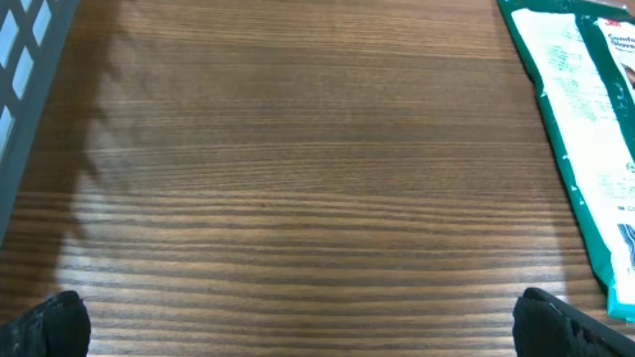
Input: Tool tip moves 140 millimetres along its heading. Still short of the packet seen at (630, 141) afterwards?
Output: Yes
Input: distance left right from fingers to the packet seen at (630, 141)? Don't use digits.
Output: Right: two hundred twenty-nine millimetres
